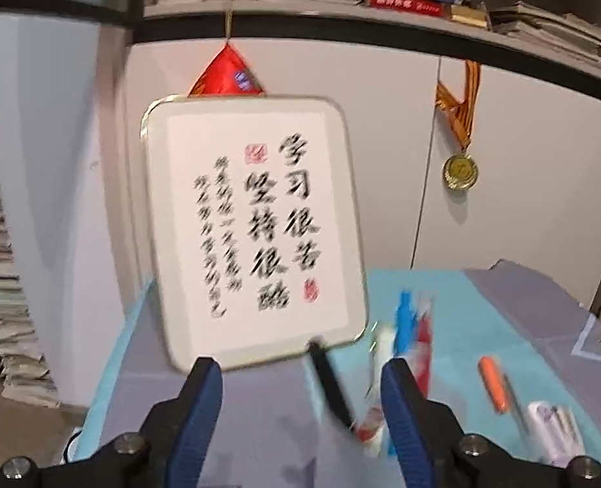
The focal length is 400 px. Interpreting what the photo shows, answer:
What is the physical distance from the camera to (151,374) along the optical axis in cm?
31.6

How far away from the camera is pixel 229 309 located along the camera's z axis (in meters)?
0.333

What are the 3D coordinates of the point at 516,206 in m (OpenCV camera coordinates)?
(0.423, -0.078, 0.698)

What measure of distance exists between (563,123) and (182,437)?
824mm

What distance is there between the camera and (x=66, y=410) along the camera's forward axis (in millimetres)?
801

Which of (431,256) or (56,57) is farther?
(431,256)

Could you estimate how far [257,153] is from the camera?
1.141ft

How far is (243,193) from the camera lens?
34.2 cm

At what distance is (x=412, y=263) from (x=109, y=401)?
1.950 feet

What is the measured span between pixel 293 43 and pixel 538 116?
46.6cm

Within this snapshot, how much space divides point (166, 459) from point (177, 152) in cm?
29.1

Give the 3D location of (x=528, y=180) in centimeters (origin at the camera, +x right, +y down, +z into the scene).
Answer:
(44.2, -12.9, 67.7)

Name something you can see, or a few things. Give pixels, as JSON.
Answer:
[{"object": "pen cup", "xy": [360, 485]}]

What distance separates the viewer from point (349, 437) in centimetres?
17.6

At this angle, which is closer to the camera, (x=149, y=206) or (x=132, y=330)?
(x=149, y=206)

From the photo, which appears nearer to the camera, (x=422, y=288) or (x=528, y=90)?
(x=422, y=288)

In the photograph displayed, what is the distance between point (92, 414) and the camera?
26.4 cm

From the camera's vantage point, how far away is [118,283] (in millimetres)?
658
